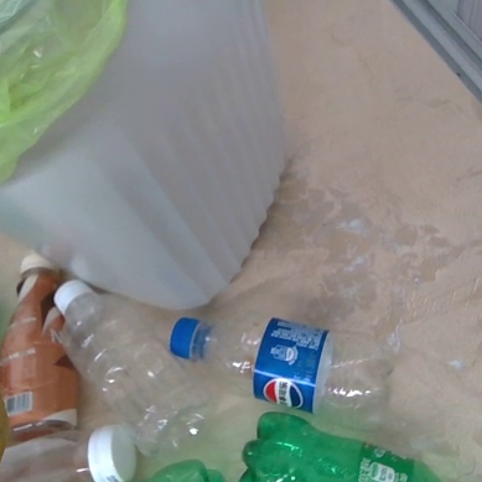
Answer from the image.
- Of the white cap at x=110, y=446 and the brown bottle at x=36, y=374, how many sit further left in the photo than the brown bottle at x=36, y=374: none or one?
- none
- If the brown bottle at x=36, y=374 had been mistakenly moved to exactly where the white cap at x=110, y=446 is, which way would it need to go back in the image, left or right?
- left
